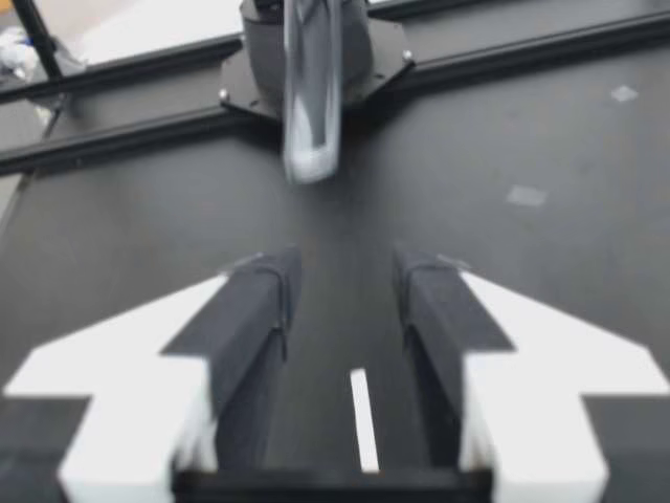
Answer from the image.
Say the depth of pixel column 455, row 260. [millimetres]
489 mm.

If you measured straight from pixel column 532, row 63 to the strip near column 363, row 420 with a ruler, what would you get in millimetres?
454 mm.

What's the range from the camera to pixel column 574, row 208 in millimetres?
508 mm.

